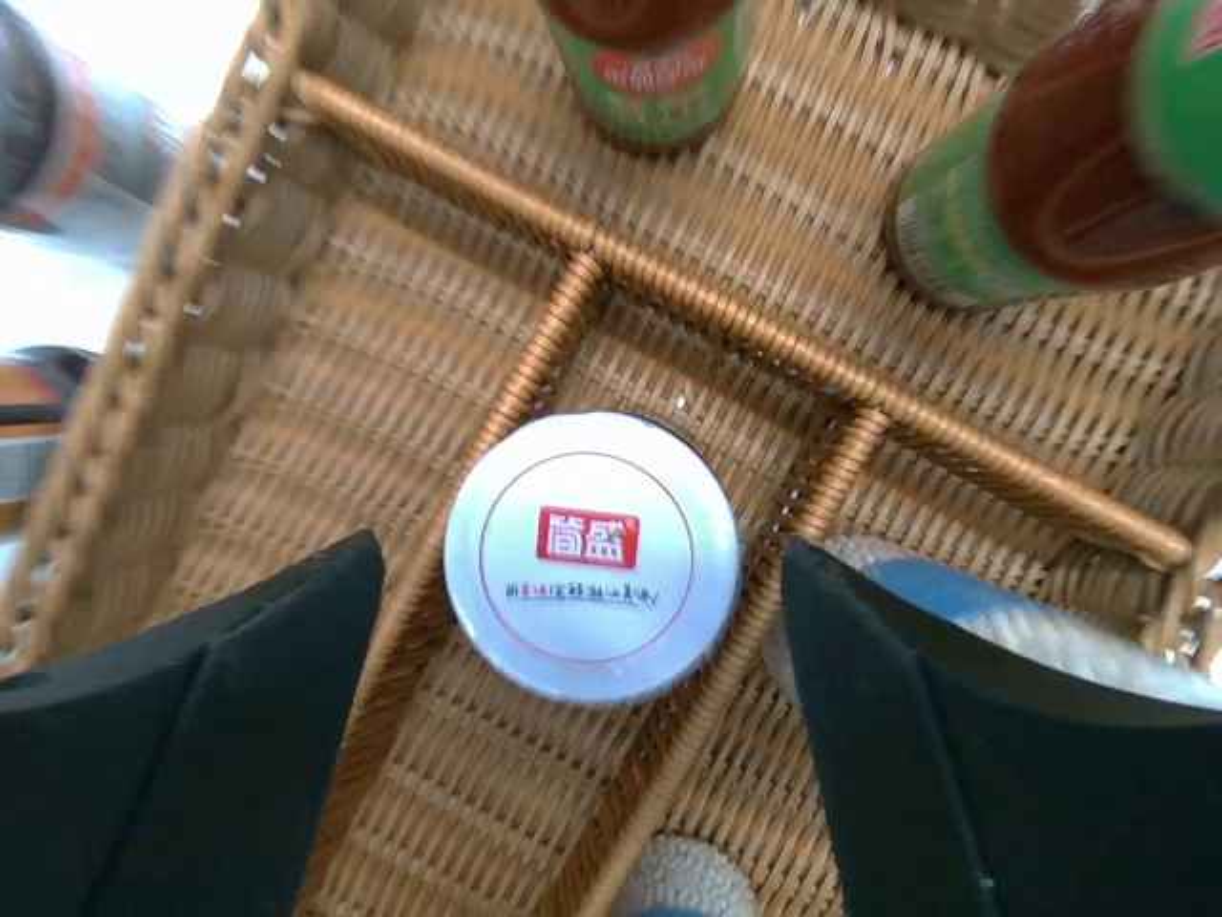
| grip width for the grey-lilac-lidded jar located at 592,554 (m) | 0.06 |
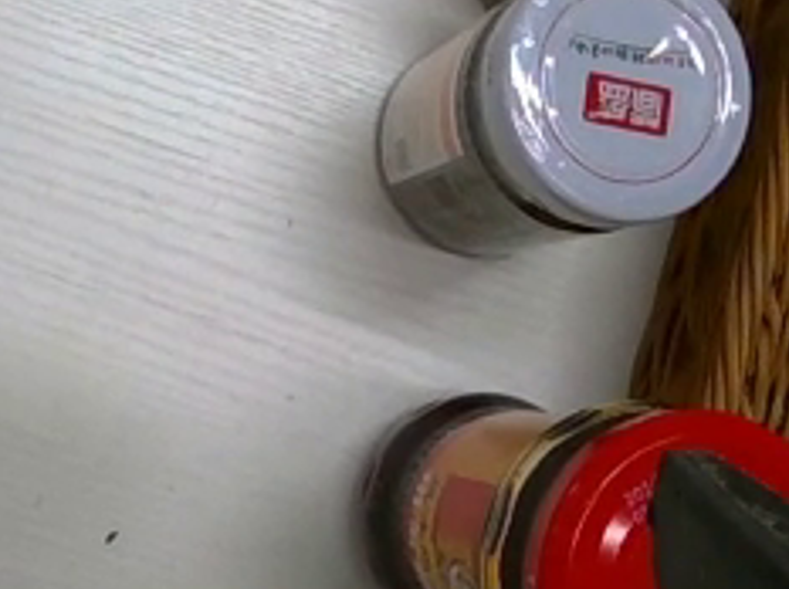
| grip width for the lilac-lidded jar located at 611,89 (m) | 0.06 |
